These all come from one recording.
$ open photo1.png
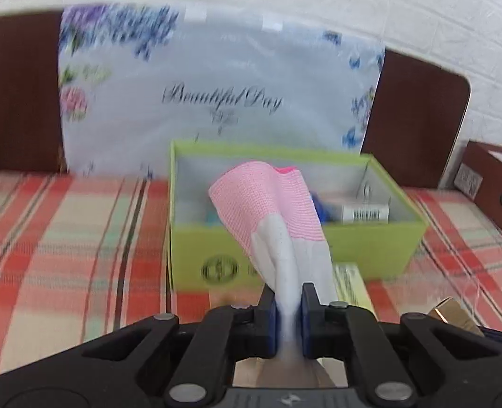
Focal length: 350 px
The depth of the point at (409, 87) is 0.534 meters.
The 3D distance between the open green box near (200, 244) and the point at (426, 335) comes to 0.253 meters.
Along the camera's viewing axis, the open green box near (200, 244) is 0.315 meters out.
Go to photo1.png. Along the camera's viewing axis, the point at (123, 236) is 0.407 meters out.
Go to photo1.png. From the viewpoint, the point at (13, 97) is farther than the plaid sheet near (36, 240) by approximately 0.060 meters.
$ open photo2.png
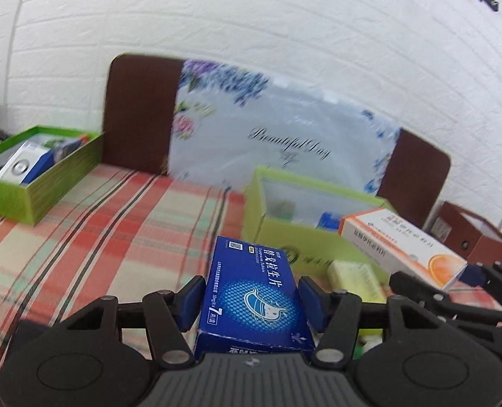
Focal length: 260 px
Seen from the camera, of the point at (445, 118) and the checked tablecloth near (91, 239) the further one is the point at (445, 118).
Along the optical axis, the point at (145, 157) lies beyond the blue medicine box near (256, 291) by 0.409 meters.
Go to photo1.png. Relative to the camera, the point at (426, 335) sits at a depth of 0.079 meters.
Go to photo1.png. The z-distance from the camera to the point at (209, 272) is 0.340 meters.
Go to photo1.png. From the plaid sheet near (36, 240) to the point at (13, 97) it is 0.239 meters.
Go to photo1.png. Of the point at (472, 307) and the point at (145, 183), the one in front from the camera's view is the point at (472, 307).
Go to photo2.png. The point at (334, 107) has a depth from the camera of 0.501 meters.
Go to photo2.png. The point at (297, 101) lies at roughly 0.495 meters from the camera.
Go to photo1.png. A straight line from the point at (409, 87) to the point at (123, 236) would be 0.506 meters long.
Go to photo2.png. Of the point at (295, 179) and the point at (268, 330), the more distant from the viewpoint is the point at (295, 179).
